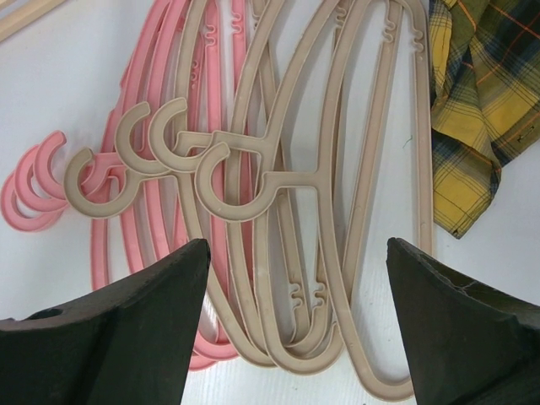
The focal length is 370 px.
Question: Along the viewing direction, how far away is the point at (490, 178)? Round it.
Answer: It's 33 centimetres away.

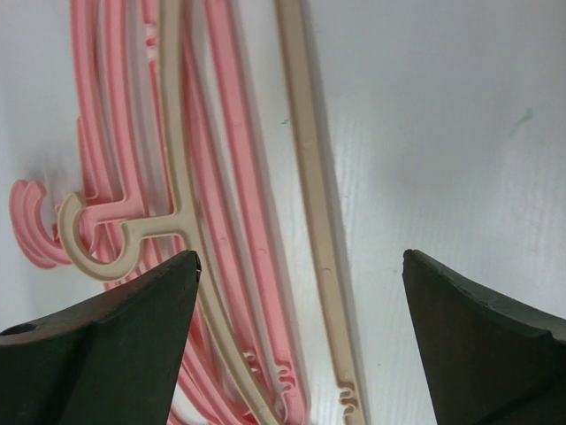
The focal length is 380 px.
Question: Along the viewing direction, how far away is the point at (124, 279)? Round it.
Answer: It's 32 centimetres away.

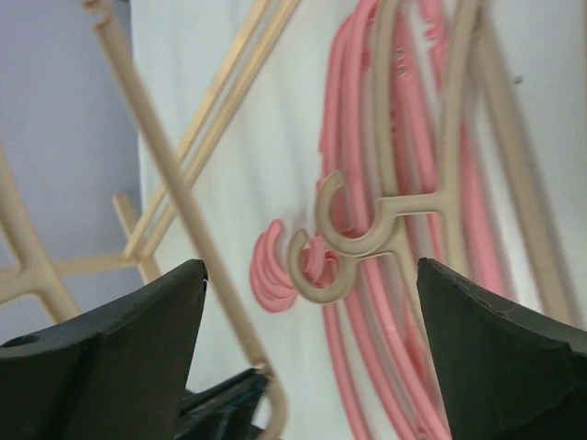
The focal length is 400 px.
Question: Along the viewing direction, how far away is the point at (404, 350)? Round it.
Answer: It's 33 centimetres away.

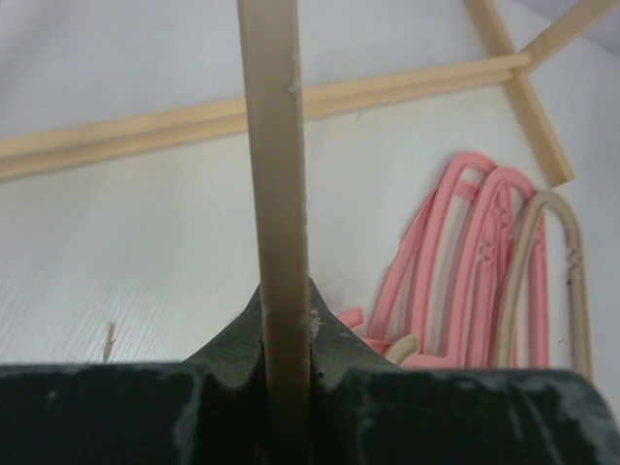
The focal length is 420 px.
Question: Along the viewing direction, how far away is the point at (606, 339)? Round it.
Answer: It's 43 centimetres away.

